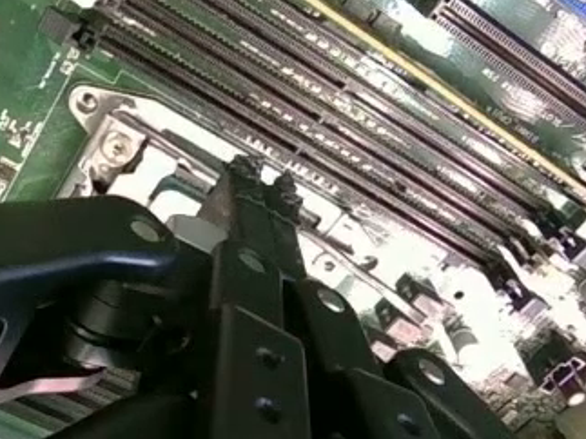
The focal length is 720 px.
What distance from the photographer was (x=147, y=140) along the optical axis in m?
0.186

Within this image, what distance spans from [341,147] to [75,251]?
4.43 inches

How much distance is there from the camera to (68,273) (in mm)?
95

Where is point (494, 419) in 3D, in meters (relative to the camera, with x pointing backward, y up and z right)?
(-0.116, -0.031, 0.031)

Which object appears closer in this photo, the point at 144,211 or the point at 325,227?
the point at 144,211

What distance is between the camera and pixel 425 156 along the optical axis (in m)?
0.205

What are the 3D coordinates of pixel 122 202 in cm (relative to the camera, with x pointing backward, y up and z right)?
(-11.6, 0.3, -2.8)

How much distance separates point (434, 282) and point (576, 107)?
0.064 metres

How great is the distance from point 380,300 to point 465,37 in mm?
84

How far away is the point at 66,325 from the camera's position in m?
0.103

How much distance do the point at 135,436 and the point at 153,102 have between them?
122 mm

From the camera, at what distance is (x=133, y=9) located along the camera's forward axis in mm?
170

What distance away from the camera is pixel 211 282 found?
0.364ft

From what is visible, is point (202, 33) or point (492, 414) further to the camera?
point (202, 33)

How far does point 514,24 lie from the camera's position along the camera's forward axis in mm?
189

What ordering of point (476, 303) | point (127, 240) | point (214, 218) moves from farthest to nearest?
point (476, 303) → point (214, 218) → point (127, 240)

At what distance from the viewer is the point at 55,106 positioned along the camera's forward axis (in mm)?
184

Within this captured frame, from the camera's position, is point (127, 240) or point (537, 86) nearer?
point (127, 240)

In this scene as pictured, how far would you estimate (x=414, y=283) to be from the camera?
22.4 centimetres

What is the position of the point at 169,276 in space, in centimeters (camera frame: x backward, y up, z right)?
(-11.1, -0.9, -1.9)

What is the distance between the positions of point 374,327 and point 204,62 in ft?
0.328

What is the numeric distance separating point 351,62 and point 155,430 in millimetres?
127

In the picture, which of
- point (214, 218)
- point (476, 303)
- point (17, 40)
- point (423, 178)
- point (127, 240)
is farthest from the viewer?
point (476, 303)
